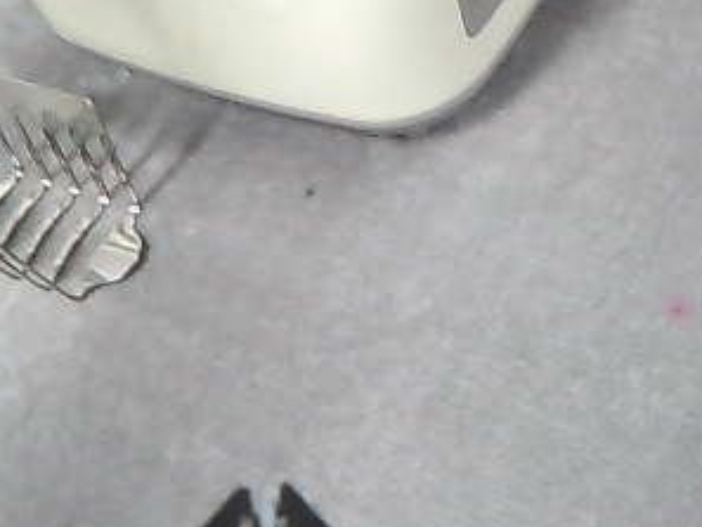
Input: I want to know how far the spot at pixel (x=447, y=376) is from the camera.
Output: 39.4 centimetres.
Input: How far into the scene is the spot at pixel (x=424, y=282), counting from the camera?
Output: 41.9 centimetres.
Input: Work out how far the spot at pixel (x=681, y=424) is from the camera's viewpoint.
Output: 36.3 centimetres.
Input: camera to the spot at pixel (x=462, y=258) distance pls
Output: 42.1 centimetres.
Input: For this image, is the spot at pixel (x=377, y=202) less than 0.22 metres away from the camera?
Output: No.
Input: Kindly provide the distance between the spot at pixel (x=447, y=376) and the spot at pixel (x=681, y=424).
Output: 8.1 centimetres.
